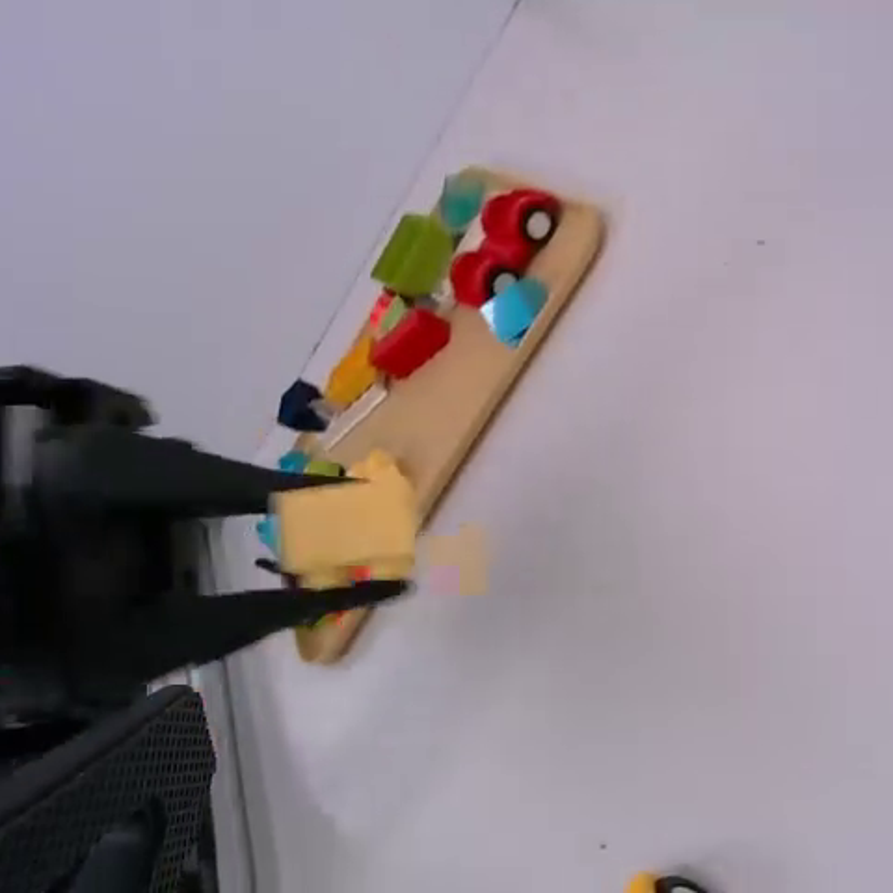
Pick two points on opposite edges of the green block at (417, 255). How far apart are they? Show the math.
Real size ~ 6.6 cm
Edges: (396, 292), (438, 220)
Size in pixels = sqrt((438 - 396)**2 + (292 - 220)**2) = 83 px
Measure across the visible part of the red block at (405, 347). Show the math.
Real size ~ 6.8 cm
Edges: (379, 371), (440, 317)
Size in pixels = sqrt((440 - 379)**2 + (371 - 317)**2) = 81 px
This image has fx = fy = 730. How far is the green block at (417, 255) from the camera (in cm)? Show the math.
Distance = focal length * real size / size in pixels = 730 * 6.6 / 83 = 58.0 cm
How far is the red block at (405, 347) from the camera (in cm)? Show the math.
Distance = focal length * real size / size in pixels = 730 * 6.8 / 81 = 61.3 cm
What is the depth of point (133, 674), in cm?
17.3
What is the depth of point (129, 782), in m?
0.078
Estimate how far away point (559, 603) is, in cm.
37.5
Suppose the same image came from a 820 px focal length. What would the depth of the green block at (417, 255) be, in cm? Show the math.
Distance = focal length * real size / size in pixels = 820 * 6.6 / 83 = 65.2 cm
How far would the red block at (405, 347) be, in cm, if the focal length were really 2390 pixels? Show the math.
Distance = focal length * real size / size in pixels = 2390 * 6.8 / 81 = 200.6 cm
